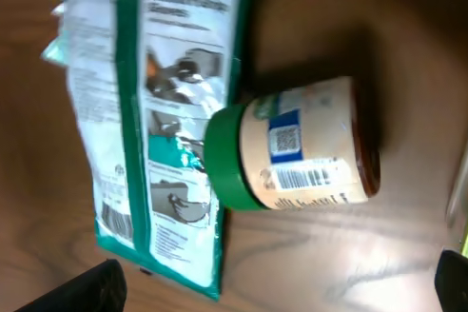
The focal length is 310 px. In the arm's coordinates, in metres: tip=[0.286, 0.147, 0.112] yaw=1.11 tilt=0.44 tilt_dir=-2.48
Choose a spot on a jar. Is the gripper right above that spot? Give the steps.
Jar: pixel (292, 156)
Going straight down, the gripper lands at: (325, 211)
Offset right in the image ≈ -0.015 m
Offset up in the image ≈ 0.028 m
Image right, in the arm's axes = (cos(yaw), sin(yaw)) = (cos(1.11), sin(1.11)) = (0.445, 0.896)
Image up, in the arm's axes = (-sin(yaw), cos(yaw)) = (-0.896, 0.445)
Move = offset right × image right + offset up × image up = -0.015 × (0.445, 0.896) + 0.028 × (-0.896, 0.445) = (-0.032, -0.001) m
Target = tip + move = (0.286, 0.147) + (-0.032, -0.001) = (0.254, 0.146) m
Length of the move = √((-0.032)² + (-0.001)²) = 0.032 m
Lined up (within 0.02 m)? 0.032 ≥ 0.02, so no
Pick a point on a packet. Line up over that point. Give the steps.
Packet: pixel (153, 68)
Going straight down, the gripper lands at: (325, 211)
Offset right in the image ≈ -0.120 m
Offset up in the image ≈ 0.072 m
Image right, in the arm's axes = (cos(yaw), sin(yaw)) = (cos(1.11), sin(1.11)) = (0.445, 0.896)
Image up, in the arm's axes = (-sin(yaw), cos(yaw)) = (-0.896, 0.445)
Move = offset right × image right + offset up × image up = -0.120 × (0.445, 0.896) + 0.072 × (-0.896, 0.445) = (-0.118, -0.075) m
Target = tip + move = (0.286, 0.147) + (-0.118, -0.075) = (0.168, 0.072) m
Length of the move = √((-0.118)² + (-0.075)²) = 0.140 m
Lined up before moving (within 0.02 m)? 0.140 ≥ 0.02, so no
